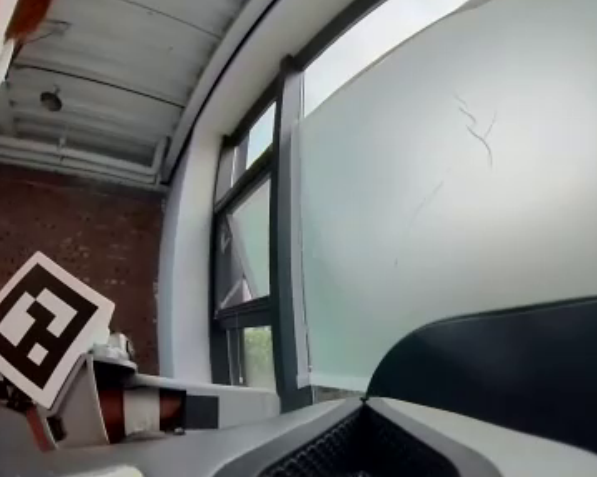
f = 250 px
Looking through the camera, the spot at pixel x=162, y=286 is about 212.5 centimeters away.
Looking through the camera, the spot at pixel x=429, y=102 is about 64.9 centimeters away.
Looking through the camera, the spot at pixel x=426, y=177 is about 61.6 centimeters away.
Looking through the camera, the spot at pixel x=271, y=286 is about 98.7 centimeters away.
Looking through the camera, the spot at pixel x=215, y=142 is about 208.0 centimeters away.
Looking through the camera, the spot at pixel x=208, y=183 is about 195.0 centimeters away.
